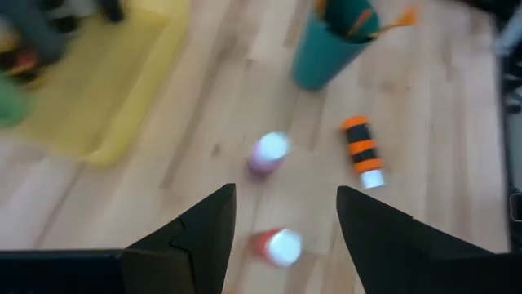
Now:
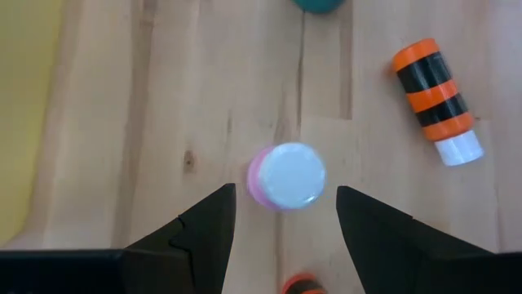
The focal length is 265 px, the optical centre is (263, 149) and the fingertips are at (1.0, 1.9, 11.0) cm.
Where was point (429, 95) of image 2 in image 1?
[360, 146]
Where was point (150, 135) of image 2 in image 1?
[199, 131]
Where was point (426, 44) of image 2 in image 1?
[361, 118]
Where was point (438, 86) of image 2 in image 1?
[364, 141]
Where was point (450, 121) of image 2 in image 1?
[369, 161]
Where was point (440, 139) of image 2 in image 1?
[362, 171]
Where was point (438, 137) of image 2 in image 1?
[362, 170]
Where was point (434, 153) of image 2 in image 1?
[359, 180]
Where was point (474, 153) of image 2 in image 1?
[379, 183]
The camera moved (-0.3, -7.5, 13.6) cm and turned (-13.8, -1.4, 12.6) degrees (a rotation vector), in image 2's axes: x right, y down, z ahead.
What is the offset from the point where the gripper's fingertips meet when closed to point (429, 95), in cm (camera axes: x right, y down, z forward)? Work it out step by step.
Match in image 1: (360, 146)
Lens distortion: small
Without the rotation = (360, 146) rotated by (13.8, 1.4, -12.6) degrees = (361, 58)
Parallax in x = 361 - 429 = -68 px
Pixels from centre = 361 - 263 = 98 px
Depth = (focal length * move right - pixels from centre * move ahead) / parallax = (265 * (-0.3) - 98 * 13.6) / (-68) = (-79.5 - 1332.8) / (-68) = -1412.3 / (-68) = 20.8 cm
Right of the camera = (x - centre x) * depth / focal length = (429 - 263) * 20.8 / 265 = 13.0 cm
Down from the camera = (y - centre y) * depth / focal length = (95 - 149) * 20.8 / 265 = -4.2 cm
From the fingertips = (right, down, depth) - fingertips = (13.0, -4.2, 20.8) - (1.0, 1.9, 11.0) = (12.0, -6.1, 9.8) cm
Would the fingertips close on that exact spot? no
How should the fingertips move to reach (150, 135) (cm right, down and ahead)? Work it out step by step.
Match in image 1: (199, 131)
Lens distortion: small
Without the rotation = (199, 131) rotated by (13.8, 1.4, -12.6) degrees = (194, 80)
Parallax in y = 80 - 135 = -55 px
Pixels from centre = 80 - 149 = -69 px
Depth = (focal length * move down - pixels from centre * move ahead) / parallax = (265 * (-7.5) - (-69) * 13.6) / (-55) = (-1987.5 - (-938.4)) / (-55) = -1049.1 / (-55) = 19.1 cm
Right of the camera = (x - centre x) * depth / focal length = (150 - 263) * 19.1 / 265 = -8.1 cm
Down from the camera = (y - centre y) * depth / focal length = (135 - 149) * 19.1 / 265 = -1.0 cm
From the fingertips = (right, down, depth) - fingertips = (-8.1, -1.0, 19.1) - (1.0, 1.9, 11.0) = (-9.1, -2.9, 8.1) cm
Would the fingertips close on that exact spot? no
